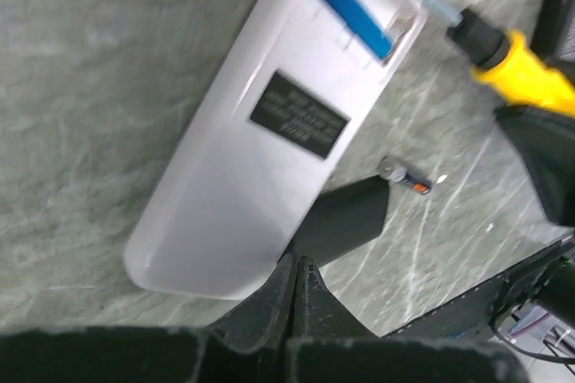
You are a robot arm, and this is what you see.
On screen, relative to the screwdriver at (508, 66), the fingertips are lower.
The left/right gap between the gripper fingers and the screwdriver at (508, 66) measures 70mm to the right.
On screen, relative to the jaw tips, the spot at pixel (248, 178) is higher.
